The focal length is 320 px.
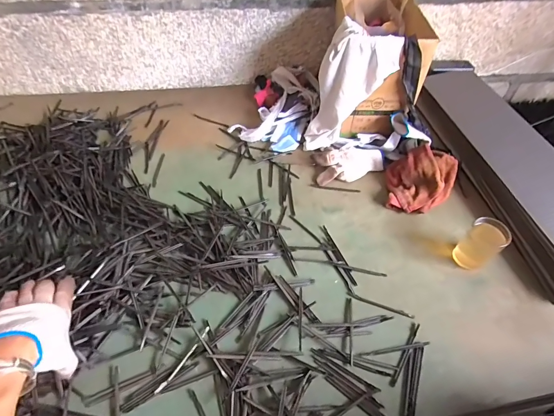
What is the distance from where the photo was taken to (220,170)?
2.348 feet

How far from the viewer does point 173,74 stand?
3.011 feet

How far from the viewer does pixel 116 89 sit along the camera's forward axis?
92.6 cm

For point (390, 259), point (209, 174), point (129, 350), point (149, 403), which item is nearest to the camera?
point (149, 403)

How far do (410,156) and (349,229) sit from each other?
19.9cm

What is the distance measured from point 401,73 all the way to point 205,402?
2.166 ft

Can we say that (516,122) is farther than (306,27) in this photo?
No

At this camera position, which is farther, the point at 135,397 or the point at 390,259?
the point at 390,259

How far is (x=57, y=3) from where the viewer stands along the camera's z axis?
29.61 inches

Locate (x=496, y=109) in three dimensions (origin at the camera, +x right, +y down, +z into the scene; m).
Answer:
(0.544, -0.244, 0.790)

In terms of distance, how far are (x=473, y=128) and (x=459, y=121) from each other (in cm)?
6.2

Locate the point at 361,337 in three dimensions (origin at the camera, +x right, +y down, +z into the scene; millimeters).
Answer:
(126, 192, 474)

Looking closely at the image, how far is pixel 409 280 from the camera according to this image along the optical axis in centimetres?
53.9

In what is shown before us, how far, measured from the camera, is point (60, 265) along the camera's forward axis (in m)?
0.530

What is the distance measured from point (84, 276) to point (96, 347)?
0.117m

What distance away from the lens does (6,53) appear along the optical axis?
826mm

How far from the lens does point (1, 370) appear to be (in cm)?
29.4

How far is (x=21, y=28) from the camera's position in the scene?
2.579 feet

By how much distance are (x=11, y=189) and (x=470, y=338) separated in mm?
865

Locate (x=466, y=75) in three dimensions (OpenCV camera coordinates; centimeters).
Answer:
(50.3, -35.1, 85.0)

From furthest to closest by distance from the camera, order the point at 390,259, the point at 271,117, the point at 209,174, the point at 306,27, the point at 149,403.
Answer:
the point at 306,27 → the point at 271,117 → the point at 209,174 → the point at 390,259 → the point at 149,403

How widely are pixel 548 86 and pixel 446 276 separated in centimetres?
100.9

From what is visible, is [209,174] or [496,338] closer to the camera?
[496,338]
